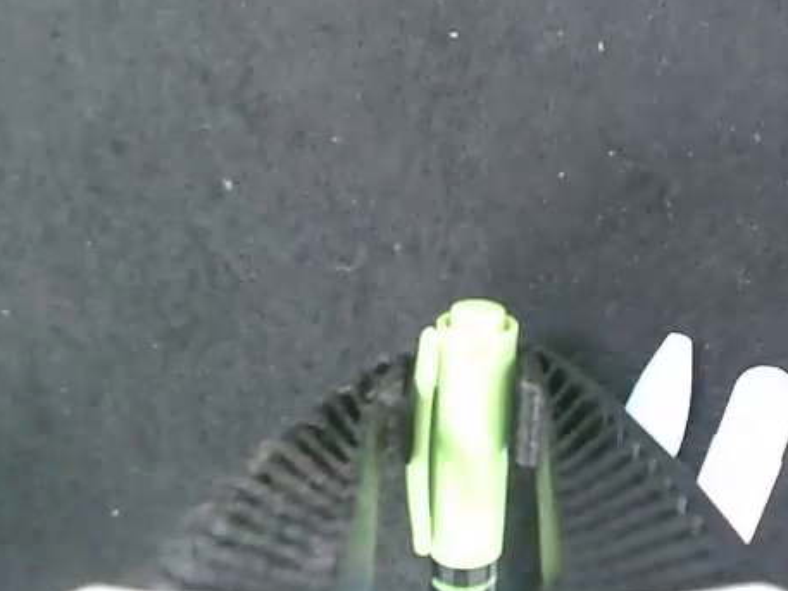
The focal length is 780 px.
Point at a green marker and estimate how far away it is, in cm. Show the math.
Pixel: (468, 354)
Opposite edges: (408, 487), (506, 494)
Size in the image = √((506 − 408)² + (494 − 487)²) = 98 px
Actual size ≈ 1.6 cm
Depth = focal length × actual size ÷ size in the image = 780 × 1.6 ÷ 98 = 12.7 cm
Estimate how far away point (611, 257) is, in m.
0.138
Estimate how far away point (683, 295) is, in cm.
13.9
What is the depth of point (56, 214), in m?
0.140
